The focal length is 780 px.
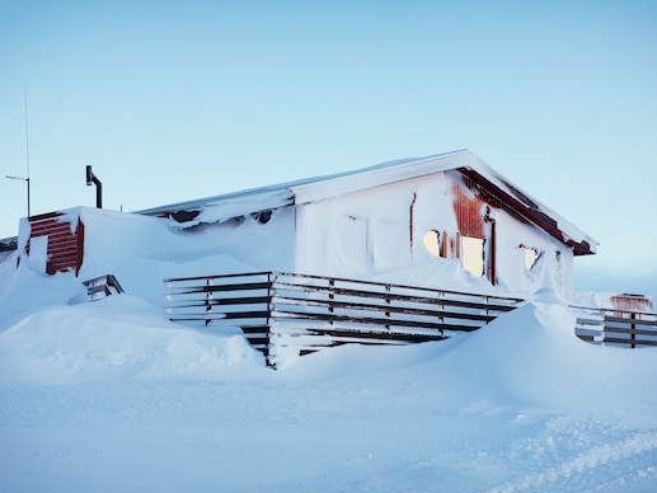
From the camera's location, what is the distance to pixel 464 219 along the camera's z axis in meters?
24.5

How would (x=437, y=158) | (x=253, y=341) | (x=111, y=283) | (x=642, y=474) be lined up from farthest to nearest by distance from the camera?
(x=437, y=158) → (x=111, y=283) → (x=253, y=341) → (x=642, y=474)

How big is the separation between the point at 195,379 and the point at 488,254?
14.0 meters

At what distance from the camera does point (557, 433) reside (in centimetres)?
1004

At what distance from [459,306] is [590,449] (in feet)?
33.0

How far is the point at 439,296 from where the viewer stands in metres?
19.7

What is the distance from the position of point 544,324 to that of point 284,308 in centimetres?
630

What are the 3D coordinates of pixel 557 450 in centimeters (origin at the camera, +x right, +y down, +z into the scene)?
(272, 243, 919)

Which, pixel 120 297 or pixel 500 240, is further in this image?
pixel 500 240

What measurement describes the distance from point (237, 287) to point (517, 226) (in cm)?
1355

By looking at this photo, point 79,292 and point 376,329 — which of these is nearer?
point 376,329

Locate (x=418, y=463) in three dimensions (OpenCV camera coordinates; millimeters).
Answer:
(979, 2350, 8397)

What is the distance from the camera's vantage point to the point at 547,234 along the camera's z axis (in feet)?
89.2

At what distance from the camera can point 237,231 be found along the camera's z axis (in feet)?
71.0

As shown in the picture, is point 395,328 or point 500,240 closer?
point 395,328

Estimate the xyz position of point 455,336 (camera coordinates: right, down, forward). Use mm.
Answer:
(2934, 2068, 17857)

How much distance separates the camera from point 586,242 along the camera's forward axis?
91.2 feet

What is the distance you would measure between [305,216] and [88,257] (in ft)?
24.2

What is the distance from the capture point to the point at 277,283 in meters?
15.4

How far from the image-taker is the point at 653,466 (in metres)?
8.49

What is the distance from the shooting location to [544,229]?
1069 inches

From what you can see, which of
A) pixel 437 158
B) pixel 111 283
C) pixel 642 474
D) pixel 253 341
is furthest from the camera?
pixel 437 158

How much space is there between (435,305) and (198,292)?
599 cm
